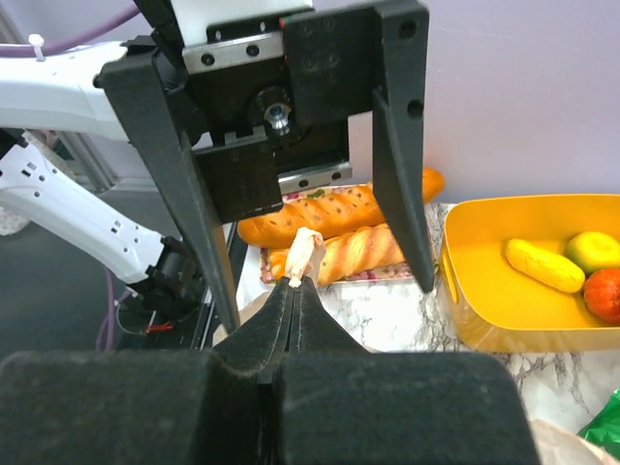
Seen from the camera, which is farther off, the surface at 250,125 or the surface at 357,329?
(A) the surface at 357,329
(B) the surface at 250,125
A
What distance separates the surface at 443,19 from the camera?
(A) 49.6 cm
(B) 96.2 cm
A
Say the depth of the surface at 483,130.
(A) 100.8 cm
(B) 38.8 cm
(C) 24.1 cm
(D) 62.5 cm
D
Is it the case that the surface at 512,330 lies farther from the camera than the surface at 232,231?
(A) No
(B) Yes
A
